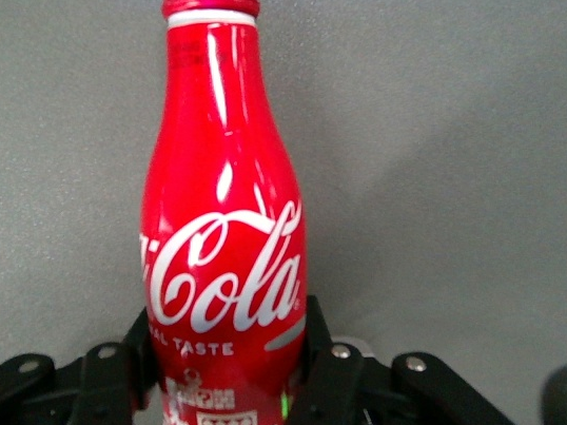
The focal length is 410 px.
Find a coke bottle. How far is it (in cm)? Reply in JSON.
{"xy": [222, 237], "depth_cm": 9.9}
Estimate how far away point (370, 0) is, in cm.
14.7
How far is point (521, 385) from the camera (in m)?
0.165
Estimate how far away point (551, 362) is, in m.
0.164
